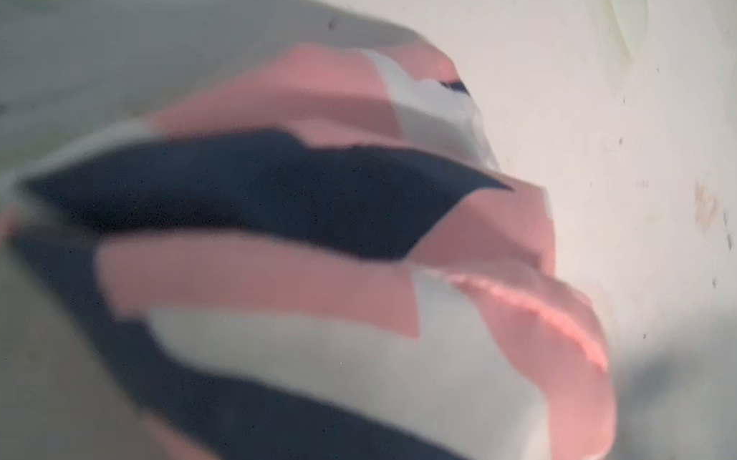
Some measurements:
Which is at a greater distance from the camera, pixel (677, 456) or pixel (542, 162)?
pixel (677, 456)
Camera-to-pixel (69, 49) range? Measure in millimeters. No need to be exact.
97
Going by depth from the camera, is pixel (480, 61) the nearer one relative to pixel (677, 246)?
yes
Quick one: depth of pixel (603, 22)? Measure in millimeters. No need to be exact.
189
